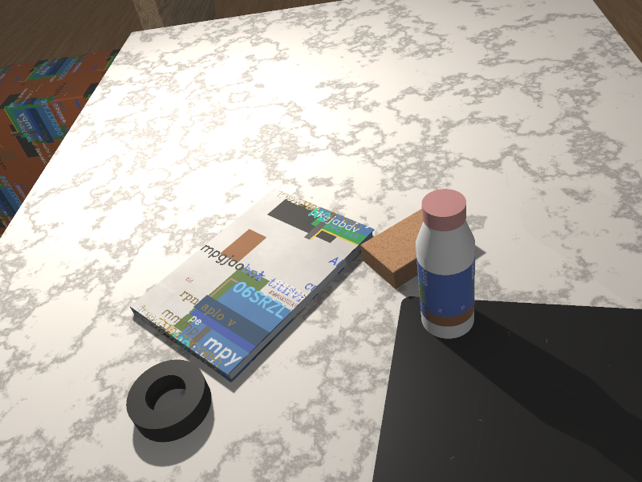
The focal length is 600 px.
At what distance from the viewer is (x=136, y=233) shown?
0.644 meters

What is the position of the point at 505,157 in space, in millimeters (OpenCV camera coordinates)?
(196, -88, 636)

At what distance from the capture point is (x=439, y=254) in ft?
1.366

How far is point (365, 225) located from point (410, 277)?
89 millimetres

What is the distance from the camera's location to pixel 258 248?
576 mm

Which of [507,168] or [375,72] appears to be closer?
[507,168]

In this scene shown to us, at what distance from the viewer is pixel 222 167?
71.1cm

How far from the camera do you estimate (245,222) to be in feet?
1.996

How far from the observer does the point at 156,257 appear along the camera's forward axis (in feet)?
1.997

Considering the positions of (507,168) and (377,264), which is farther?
(507,168)

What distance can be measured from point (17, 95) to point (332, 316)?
1.364m

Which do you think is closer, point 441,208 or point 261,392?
point 441,208

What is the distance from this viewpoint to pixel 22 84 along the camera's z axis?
158.3 centimetres

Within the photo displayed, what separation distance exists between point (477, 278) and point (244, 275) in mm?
209

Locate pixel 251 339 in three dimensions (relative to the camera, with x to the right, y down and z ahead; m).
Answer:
(-0.057, 0.081, 0.494)

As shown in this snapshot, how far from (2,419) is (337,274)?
30.6 cm

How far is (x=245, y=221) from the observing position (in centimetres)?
61.0
